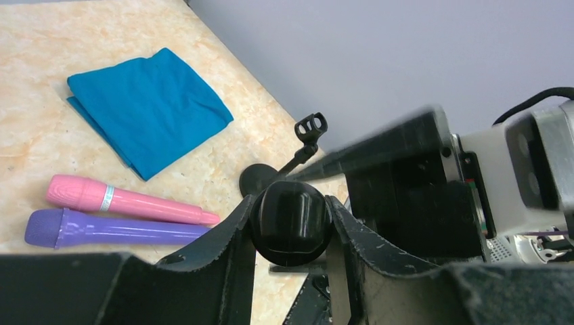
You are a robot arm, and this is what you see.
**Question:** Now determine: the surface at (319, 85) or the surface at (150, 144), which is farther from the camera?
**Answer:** The surface at (319, 85).

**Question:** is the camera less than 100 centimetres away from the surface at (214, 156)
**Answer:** Yes.

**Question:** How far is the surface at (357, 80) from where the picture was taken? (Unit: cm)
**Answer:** 74.6 centimetres.

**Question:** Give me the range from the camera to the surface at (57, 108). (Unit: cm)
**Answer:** 44.6 centimetres.

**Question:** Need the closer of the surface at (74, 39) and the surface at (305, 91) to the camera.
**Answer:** The surface at (74, 39).

